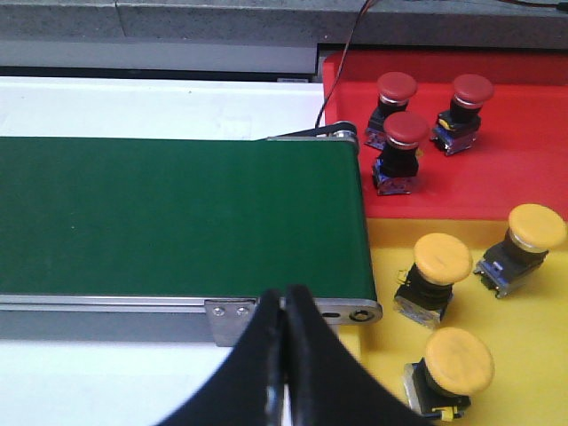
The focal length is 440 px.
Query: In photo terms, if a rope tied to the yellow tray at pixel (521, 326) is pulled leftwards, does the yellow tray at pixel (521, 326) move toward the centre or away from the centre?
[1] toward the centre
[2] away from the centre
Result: [1]
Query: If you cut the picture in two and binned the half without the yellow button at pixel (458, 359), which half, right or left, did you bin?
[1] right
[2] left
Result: [2]
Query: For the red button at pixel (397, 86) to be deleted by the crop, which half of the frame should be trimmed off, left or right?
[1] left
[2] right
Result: [2]
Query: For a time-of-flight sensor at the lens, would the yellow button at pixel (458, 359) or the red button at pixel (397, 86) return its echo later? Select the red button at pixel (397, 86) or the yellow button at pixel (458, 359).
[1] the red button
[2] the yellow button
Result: [1]
